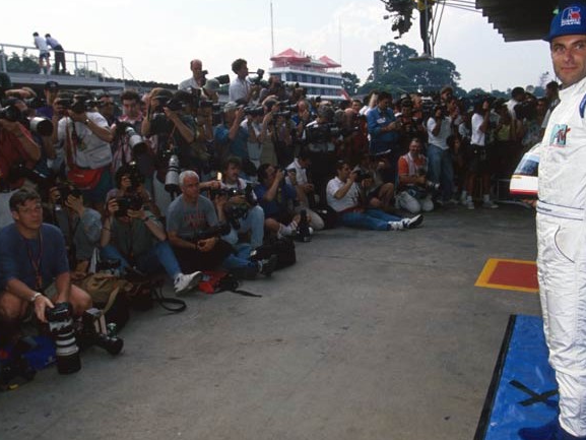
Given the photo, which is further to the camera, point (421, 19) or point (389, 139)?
point (421, 19)

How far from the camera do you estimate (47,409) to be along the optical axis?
3.04 metres

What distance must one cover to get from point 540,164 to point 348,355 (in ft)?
6.24

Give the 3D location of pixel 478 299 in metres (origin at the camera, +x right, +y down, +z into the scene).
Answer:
(1.74, 0.74, 4.52)

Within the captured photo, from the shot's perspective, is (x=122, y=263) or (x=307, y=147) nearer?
(x=122, y=263)

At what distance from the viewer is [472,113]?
31.2 ft

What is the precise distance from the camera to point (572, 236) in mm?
2170

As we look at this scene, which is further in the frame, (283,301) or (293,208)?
(293,208)

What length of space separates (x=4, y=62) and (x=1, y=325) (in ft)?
51.3

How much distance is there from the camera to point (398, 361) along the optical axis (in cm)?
344

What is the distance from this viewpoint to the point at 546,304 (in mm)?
2312

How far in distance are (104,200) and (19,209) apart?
201cm

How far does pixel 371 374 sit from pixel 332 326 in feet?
2.73

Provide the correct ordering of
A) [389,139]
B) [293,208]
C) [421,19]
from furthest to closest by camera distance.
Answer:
[421,19] → [389,139] → [293,208]

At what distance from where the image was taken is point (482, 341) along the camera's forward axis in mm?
3662

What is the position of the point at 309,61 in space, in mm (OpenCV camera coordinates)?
(2310, -21928, 68512)

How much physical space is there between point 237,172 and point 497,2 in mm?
6796

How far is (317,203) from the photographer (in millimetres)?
7794

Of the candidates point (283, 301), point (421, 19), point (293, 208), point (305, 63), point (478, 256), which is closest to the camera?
point (283, 301)

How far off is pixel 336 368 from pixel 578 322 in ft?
5.49

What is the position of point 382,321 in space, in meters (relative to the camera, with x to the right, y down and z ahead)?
(0.76, 0.86, 4.14)

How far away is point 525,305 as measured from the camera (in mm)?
4315

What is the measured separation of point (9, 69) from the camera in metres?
19.7
